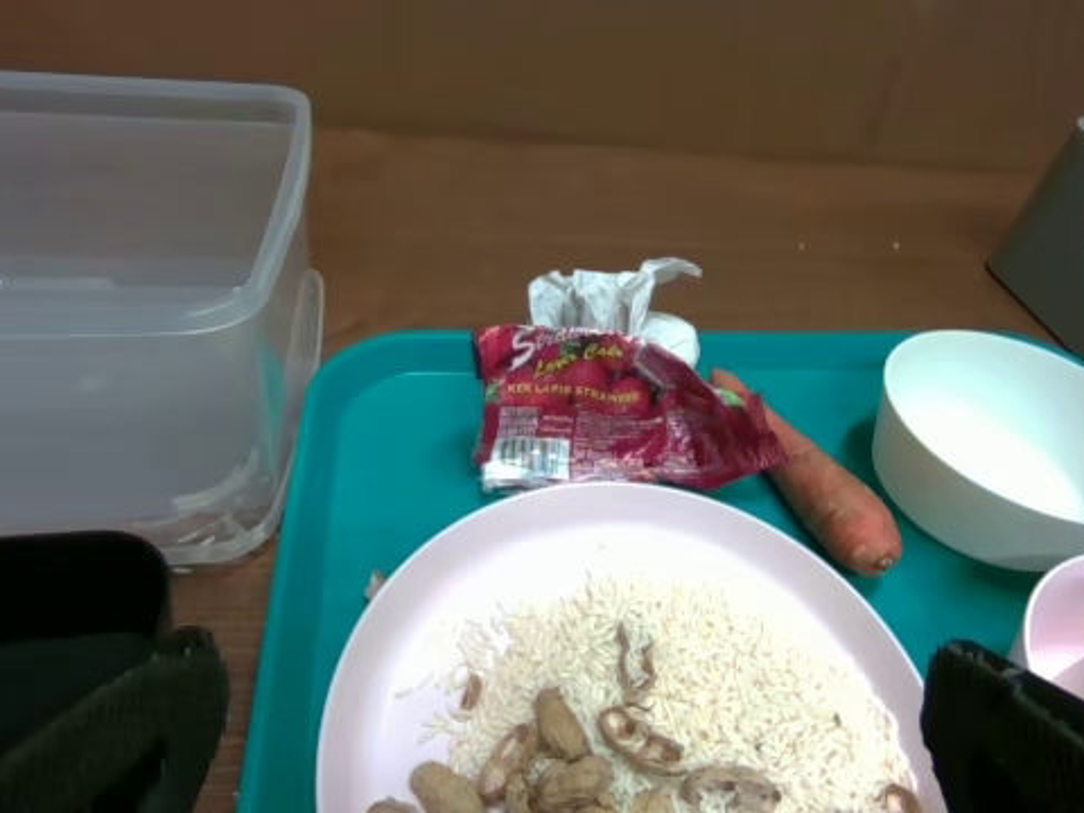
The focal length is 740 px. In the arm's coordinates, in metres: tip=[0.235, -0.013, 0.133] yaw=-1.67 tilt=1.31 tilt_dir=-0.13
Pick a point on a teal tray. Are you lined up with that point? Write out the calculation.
Teal tray: pixel (382, 486)
Going straight down, the gripper lands: below the picture
Offset right in the picture ≈ -0.063 m
Offset up in the picture ≈ 0.155 m
Picture right, in the arm's axes = (cos(yaw), sin(yaw)) = (cos(-1.67), sin(-1.67)) = (-0.099, -0.995)
Picture up, in the arm's axes = (-sin(yaw), cos(yaw)) = (0.995, -0.099)
Move = offset right × picture right + offset up × picture up = -0.063 × (-0.099, -0.995) + 0.155 × (0.995, -0.099) = (0.160, 0.047) m
New position = tip + move = (0.235, -0.013) + (0.160, 0.047) = (0.395, 0.034) m
Distance to move = √(0.160² + 0.047²) = 0.167 m
Lined up (within 0.02 m)? 0.167 ≥ 0.02, so no
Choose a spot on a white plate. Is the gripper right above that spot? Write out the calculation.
White plate: pixel (554, 534)
Going straight down, the gripper lands: below the picture
Offset right in the picture ≈ 0.007 m
Offset up in the picture ≈ 0.124 m
Picture right, in the arm's axes = (cos(yaw), sin(yaw)) = (cos(-1.67), sin(-1.67)) = (-0.099, -0.995)
Picture up, in the arm's axes = (-sin(yaw), cos(yaw)) = (0.995, -0.099)
Move = offset right × picture right + offset up × picture up = 0.007 × (-0.099, -0.995) + 0.124 × (0.995, -0.099) = (0.123, -0.019) m
New position = tip + move = (0.235, -0.013) + (0.123, -0.019) = (0.358, -0.032) m
Distance to move = √(0.123² + (-0.019)²) = 0.124 m
Lined up (within 0.02 m)? 0.124 ≥ 0.02, so no
